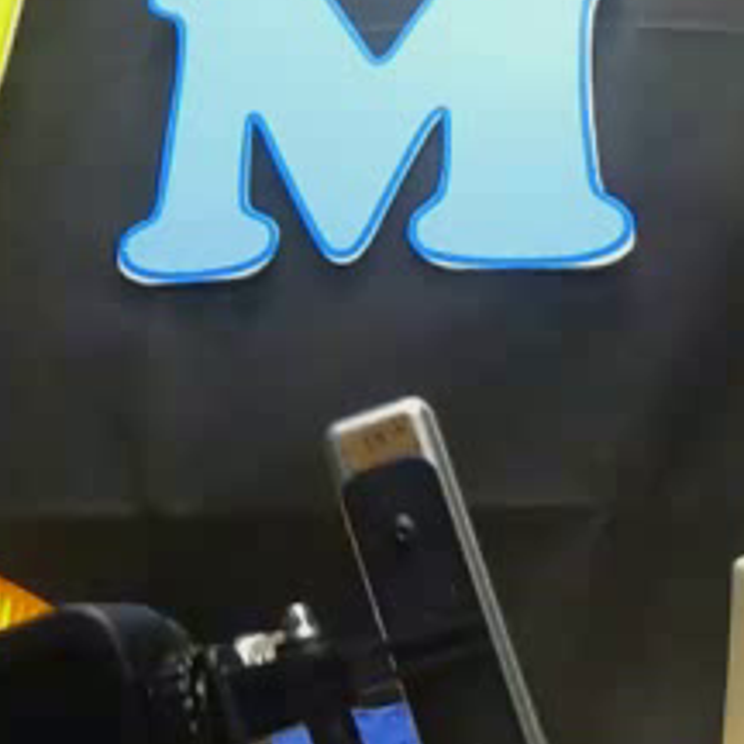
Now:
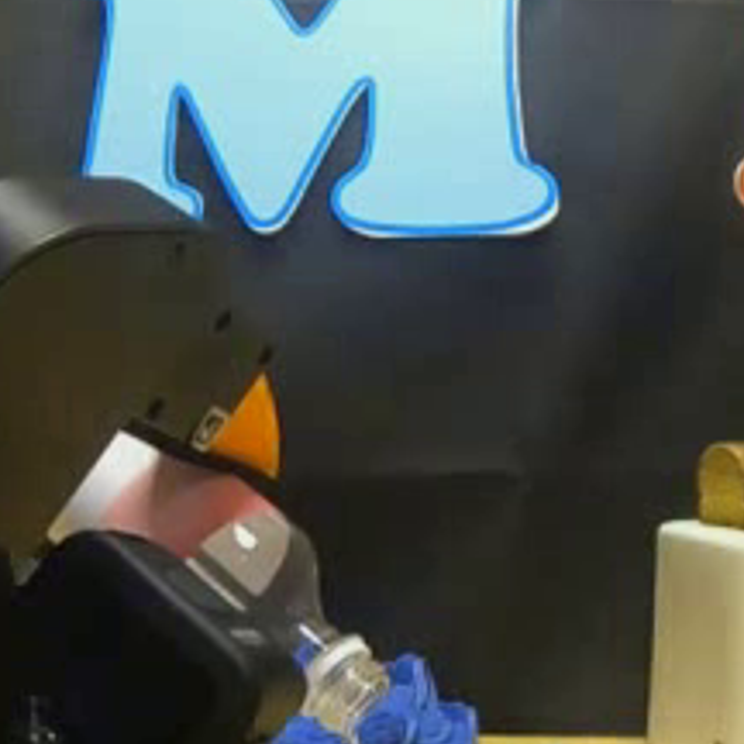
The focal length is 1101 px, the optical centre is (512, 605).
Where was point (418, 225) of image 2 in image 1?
[495, 257]
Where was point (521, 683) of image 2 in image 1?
[594, 715]
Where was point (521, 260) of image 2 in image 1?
[598, 293]
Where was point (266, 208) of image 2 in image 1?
[343, 238]
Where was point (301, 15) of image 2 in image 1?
[374, 43]
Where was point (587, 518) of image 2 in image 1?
[662, 551]
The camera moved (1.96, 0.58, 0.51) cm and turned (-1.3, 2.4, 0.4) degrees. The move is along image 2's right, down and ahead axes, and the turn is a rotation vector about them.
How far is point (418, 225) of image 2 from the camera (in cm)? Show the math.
Same point in image 1: (495, 257)
Lens distortion: too large to triangulate
Estimated depth ≈ 69.9 cm
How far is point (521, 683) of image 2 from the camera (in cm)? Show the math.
Same point in image 1: (594, 715)
Lens distortion: too large to triangulate
Estimated depth ≈ 75.6 cm
